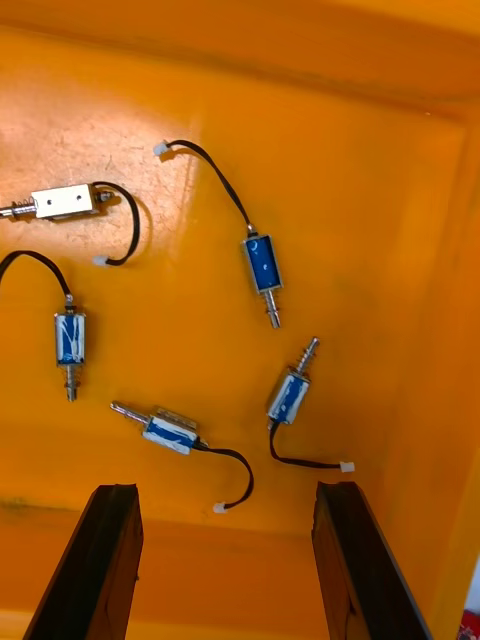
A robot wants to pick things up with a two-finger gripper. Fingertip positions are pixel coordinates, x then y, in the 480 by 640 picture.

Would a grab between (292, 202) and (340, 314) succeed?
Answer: No

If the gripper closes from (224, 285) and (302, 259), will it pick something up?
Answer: Yes

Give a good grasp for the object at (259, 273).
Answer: [[234, 291], [297, 272]]

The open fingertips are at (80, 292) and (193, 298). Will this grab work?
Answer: No

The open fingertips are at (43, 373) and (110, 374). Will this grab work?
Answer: Yes

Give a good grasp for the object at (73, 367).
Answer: [[41, 339], [108, 340]]

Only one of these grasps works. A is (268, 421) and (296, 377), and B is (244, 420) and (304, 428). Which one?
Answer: B

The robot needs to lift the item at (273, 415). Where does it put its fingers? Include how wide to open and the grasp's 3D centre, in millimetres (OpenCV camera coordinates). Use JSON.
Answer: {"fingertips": [[249, 392], [314, 404]], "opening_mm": 41, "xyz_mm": [31, 53, 235]}

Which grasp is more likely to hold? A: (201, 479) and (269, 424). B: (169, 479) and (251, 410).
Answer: B

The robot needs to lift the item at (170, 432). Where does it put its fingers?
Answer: [[166, 461], [221, 416]]

